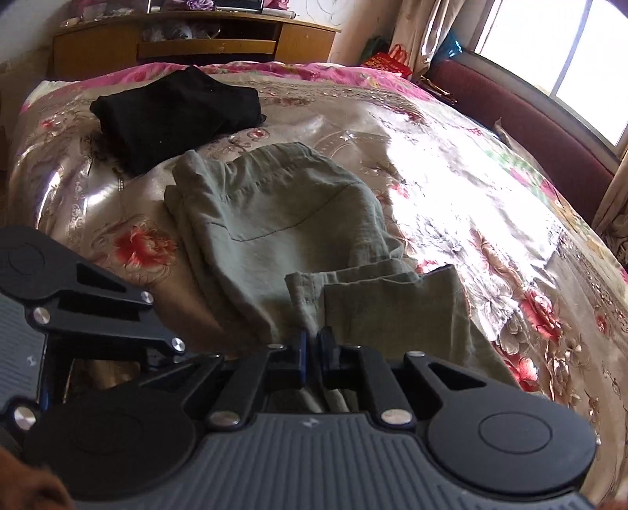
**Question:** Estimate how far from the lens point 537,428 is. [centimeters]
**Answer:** 4.1

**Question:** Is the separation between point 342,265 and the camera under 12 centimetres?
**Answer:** nope

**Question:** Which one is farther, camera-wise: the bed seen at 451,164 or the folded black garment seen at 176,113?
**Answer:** bed

